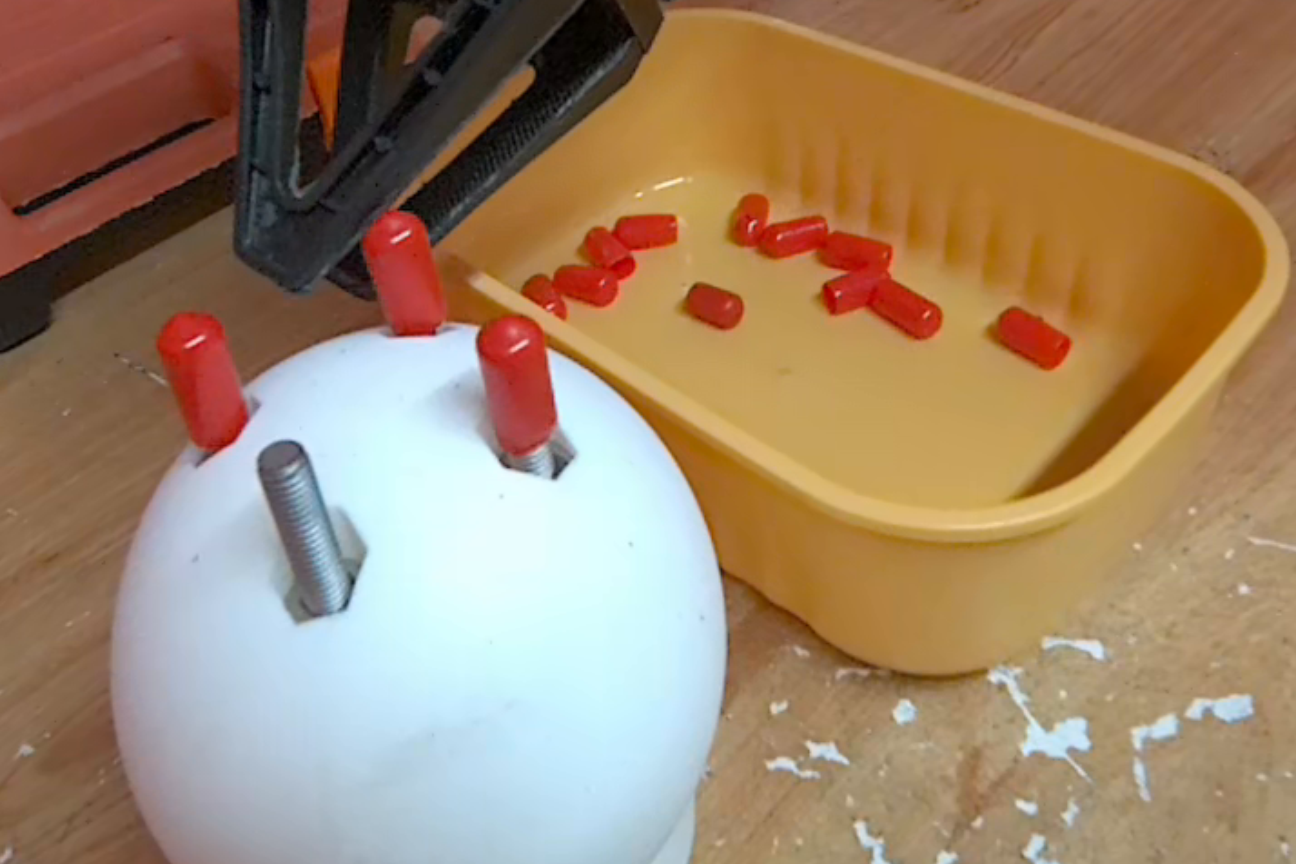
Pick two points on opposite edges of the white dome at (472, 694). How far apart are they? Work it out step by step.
Real size ≈ 10.4 cm
Edges: (115, 612), (707, 749)
Size in the image = √((707 − 115)² + (749 − 612)²) = 608 px
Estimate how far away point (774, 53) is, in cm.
43.0
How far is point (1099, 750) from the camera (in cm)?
28.1
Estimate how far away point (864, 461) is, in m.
0.35
